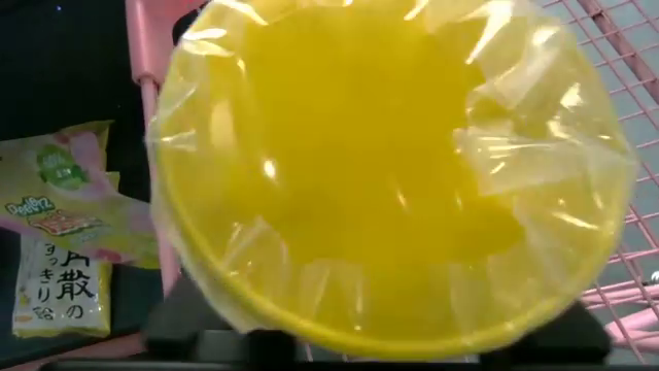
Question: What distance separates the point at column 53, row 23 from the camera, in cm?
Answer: 34cm.

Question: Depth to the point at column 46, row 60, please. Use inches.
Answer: 15in.

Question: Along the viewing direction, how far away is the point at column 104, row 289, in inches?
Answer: 15in.

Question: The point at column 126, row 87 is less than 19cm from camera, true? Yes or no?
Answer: No.

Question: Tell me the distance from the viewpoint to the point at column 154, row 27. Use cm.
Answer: 21cm.

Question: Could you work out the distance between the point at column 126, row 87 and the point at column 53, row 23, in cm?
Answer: 10cm.

